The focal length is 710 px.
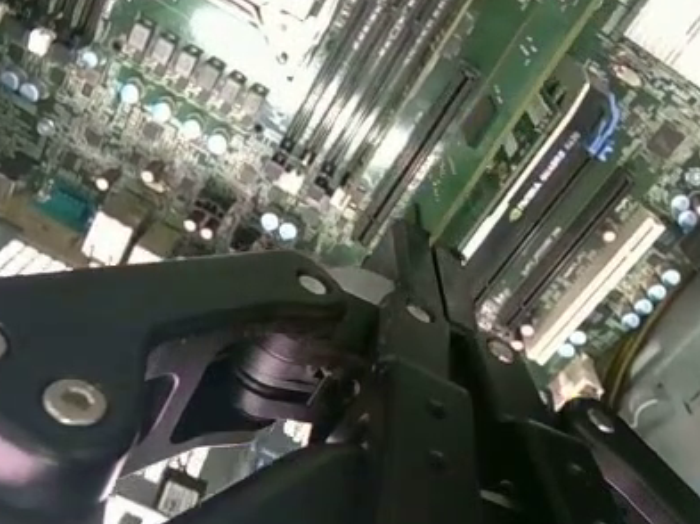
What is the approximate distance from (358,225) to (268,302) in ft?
0.709

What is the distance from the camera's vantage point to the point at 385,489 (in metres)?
0.076

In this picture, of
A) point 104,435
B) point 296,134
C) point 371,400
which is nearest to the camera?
point 104,435

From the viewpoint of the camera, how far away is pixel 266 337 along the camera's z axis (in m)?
0.113

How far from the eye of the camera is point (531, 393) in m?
0.122

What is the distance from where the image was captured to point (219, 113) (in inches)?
12.21

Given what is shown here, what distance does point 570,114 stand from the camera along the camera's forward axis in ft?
0.746

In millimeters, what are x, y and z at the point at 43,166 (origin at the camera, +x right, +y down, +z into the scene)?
(-141, -44, 330)

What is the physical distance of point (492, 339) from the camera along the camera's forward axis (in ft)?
0.442

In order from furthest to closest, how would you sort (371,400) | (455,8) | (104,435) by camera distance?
(455,8), (371,400), (104,435)

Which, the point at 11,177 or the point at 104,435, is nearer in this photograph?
the point at 104,435

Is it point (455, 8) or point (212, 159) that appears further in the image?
point (212, 159)

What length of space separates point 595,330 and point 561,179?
0.084 meters

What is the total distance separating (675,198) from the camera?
0.299 metres

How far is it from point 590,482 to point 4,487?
7.2 centimetres

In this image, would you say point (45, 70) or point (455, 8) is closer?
point (455, 8)

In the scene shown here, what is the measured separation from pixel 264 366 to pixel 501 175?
154 mm

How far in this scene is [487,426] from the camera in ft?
0.370

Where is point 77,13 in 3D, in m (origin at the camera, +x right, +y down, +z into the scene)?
(-0.111, -0.101, 0.296)

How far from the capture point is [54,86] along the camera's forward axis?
31.3cm

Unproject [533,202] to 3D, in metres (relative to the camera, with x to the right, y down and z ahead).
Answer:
(0.063, -0.020, 0.242)

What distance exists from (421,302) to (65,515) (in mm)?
81

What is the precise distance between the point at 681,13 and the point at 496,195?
105mm
